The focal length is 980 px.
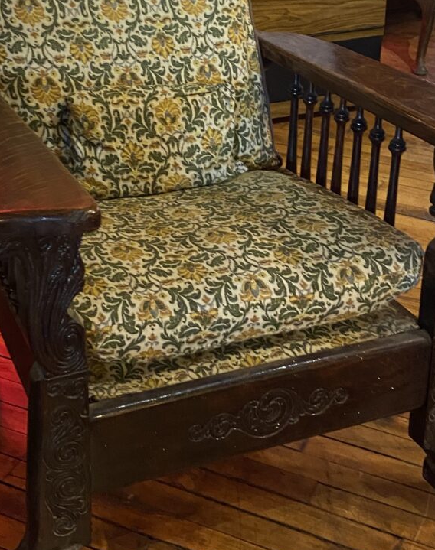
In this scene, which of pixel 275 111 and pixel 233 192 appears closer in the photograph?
pixel 233 192

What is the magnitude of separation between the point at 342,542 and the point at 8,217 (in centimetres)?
79

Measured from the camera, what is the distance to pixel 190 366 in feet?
4.49

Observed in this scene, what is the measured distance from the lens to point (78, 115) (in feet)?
5.28

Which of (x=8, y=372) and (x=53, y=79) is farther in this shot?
(x=8, y=372)

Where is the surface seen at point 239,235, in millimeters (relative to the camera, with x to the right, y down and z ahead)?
(32, -57, 1421)

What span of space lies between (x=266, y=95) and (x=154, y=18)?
0.26 metres

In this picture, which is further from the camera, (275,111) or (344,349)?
(275,111)

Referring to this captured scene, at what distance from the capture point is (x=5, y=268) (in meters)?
1.39

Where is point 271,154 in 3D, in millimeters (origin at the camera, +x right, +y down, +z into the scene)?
(99, -220, 1775)

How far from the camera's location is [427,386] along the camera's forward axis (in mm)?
1521

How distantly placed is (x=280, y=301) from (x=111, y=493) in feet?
1.70

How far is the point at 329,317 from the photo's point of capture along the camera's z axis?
1394mm

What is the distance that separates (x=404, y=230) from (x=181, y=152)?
0.98 m

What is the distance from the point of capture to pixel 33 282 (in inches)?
46.0

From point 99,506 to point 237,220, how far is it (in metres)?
0.53

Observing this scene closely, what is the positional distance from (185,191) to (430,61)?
2.38 m

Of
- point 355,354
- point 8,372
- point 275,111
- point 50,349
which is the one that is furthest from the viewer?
point 275,111

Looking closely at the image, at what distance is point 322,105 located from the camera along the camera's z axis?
5.55ft

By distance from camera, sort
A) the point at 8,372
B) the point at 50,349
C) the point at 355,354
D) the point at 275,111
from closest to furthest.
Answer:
the point at 50,349 → the point at 355,354 → the point at 8,372 → the point at 275,111

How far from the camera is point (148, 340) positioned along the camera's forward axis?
4.21 ft

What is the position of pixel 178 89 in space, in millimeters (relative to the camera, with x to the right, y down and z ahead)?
(-68, -322, 1673)

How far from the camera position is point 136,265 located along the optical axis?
1.34m
